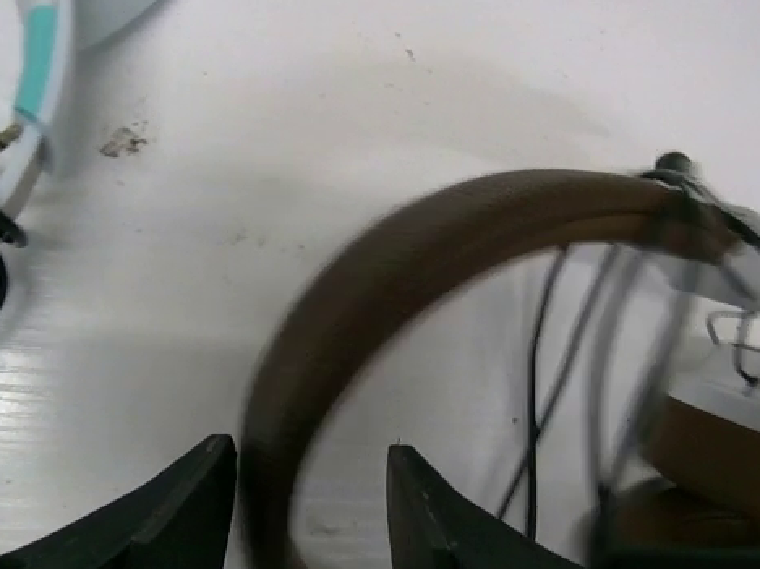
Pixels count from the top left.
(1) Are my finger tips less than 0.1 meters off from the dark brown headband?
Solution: yes
